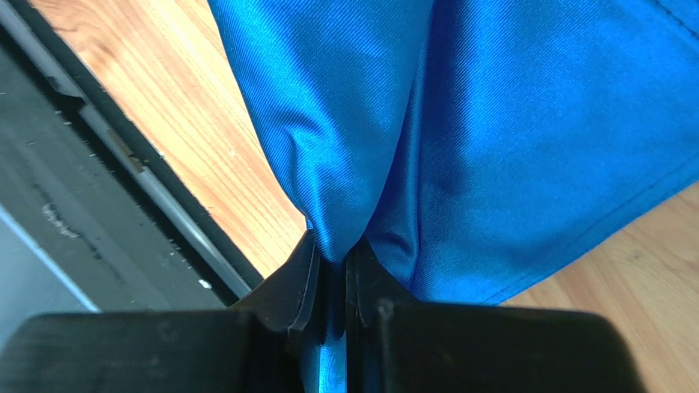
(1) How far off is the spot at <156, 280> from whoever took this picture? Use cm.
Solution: 23.1 cm.
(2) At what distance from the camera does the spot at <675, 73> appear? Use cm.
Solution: 10.0 cm.
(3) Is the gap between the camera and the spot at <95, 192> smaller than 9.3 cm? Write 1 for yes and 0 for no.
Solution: 0
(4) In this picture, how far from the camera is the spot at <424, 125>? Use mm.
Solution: 127 mm.
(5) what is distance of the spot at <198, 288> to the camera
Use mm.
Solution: 220 mm.
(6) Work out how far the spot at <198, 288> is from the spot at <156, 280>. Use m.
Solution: 0.032 m.
